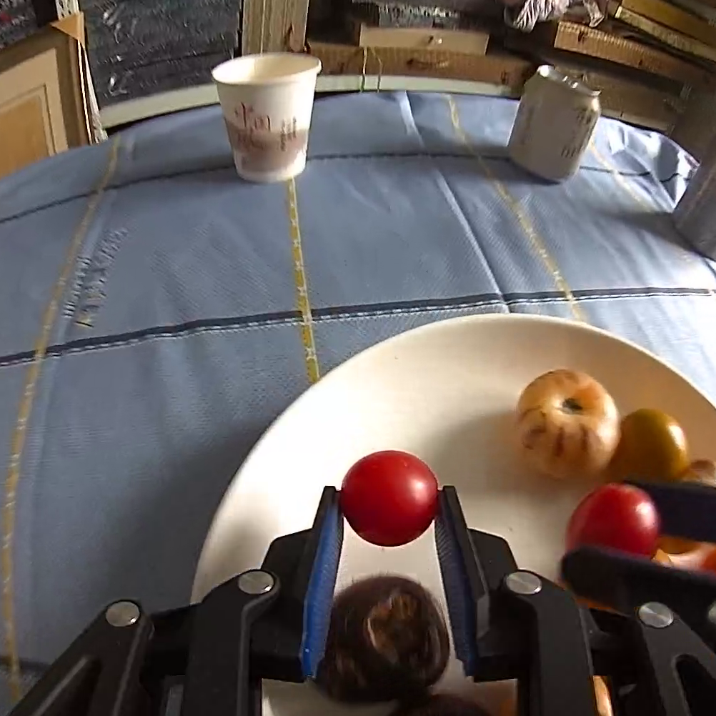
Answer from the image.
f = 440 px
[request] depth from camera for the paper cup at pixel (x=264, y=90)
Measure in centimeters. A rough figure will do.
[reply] Approximately 21 centimeters
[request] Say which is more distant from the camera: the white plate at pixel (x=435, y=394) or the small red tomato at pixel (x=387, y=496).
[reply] The white plate
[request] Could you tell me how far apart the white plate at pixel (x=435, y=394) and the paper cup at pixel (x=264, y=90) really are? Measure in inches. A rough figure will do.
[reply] Approximately 8 inches
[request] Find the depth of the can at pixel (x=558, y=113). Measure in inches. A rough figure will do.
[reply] Approximately 11 inches
